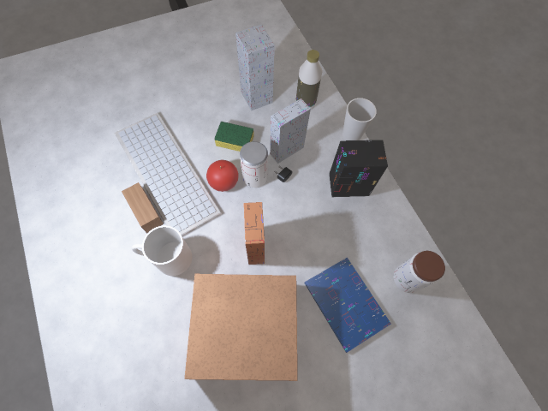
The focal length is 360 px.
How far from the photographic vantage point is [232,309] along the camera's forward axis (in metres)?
0.735

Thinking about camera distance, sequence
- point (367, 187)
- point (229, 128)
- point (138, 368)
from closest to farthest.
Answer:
point (138, 368)
point (367, 187)
point (229, 128)

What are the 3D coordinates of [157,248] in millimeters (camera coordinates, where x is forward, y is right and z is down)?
(856, -272, 101)

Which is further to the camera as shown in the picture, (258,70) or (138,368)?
(258,70)

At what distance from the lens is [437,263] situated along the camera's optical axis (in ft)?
2.440

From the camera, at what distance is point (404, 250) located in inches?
35.02

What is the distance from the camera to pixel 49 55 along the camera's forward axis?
3.632 ft

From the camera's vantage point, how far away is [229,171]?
885 mm

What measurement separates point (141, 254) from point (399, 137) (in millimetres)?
1703

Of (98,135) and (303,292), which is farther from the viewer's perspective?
(98,135)

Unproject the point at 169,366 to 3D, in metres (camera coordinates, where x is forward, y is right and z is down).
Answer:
(0.776, -0.223, 0.341)

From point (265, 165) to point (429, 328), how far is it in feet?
1.721

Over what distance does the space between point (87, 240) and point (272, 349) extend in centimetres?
51.8

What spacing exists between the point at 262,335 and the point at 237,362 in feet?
0.223

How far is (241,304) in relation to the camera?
2.425ft

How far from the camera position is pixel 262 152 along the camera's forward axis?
2.780 ft

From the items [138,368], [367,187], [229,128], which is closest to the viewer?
[138,368]

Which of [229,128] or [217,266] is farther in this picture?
[229,128]

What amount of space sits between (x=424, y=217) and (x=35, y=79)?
5.761 ft

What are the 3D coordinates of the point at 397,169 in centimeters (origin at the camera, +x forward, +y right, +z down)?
(201.5, 68.3, -20.1)

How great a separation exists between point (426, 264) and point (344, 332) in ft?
0.757

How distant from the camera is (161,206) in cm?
90.1

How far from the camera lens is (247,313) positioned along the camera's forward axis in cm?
73.2
